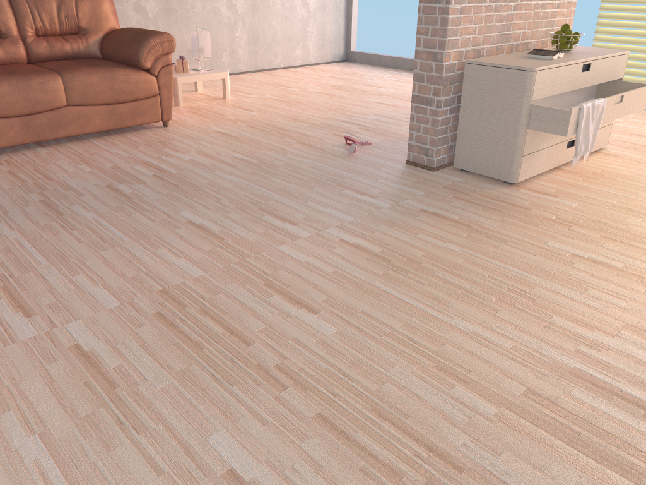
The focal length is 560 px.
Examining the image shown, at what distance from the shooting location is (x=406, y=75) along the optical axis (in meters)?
6.39

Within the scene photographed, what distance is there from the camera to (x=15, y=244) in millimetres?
2307

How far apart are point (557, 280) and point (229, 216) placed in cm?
143

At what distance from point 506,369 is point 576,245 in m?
0.98

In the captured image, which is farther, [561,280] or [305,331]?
[561,280]

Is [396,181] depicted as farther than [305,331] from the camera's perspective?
Yes

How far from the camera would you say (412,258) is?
7.28 ft

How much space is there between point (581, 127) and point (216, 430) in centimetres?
232

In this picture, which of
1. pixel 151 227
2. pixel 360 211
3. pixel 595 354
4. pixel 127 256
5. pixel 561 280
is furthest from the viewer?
pixel 360 211

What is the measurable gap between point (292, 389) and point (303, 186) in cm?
162

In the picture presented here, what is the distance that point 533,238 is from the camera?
240cm

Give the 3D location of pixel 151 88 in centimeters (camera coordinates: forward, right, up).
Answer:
(389, -120, 107)

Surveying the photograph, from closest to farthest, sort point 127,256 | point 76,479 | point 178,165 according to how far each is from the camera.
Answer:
point 76,479
point 127,256
point 178,165

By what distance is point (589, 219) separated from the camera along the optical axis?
2597 millimetres

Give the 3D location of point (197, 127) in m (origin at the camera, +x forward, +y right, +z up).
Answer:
(4.12, -0.93, 0.85)

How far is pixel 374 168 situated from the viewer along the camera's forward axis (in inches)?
129

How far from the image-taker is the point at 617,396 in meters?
1.49

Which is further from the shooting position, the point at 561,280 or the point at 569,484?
the point at 561,280

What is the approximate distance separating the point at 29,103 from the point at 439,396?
310 centimetres

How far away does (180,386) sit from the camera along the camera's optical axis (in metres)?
1.51

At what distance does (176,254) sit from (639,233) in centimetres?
199

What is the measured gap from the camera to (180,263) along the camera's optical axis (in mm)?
2164

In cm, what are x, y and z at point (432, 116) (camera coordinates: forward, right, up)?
(312, 61, 70)
